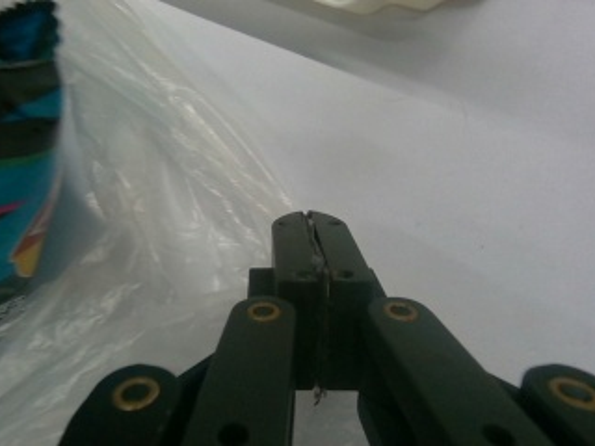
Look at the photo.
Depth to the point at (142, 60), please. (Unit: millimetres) 162 millimetres
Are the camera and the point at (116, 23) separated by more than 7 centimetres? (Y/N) Y
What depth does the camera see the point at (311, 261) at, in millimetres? 84 millimetres
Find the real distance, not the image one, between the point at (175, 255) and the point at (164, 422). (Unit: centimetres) 6.8 centimetres
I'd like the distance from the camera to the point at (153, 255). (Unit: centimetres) 11.3 centimetres
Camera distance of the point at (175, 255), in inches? 4.4 inches
